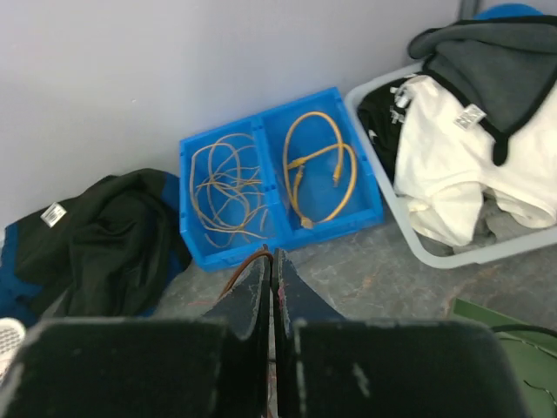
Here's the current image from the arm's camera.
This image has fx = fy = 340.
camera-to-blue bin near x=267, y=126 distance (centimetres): 61.7
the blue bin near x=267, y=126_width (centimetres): 30.0
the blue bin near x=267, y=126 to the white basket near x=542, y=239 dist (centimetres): 43.7
